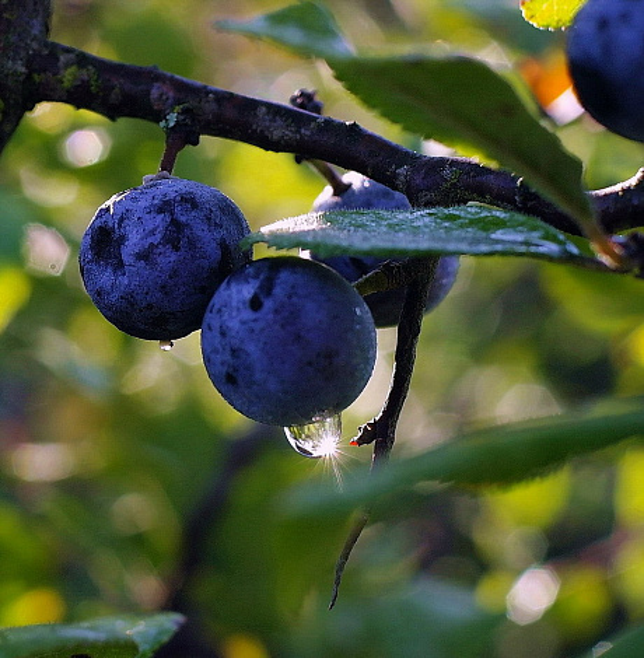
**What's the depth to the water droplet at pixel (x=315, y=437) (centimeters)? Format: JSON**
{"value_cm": 10.3}

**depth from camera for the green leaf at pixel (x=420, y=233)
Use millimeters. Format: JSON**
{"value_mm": 82}

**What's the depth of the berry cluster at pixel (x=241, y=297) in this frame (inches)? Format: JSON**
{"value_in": 3.6}

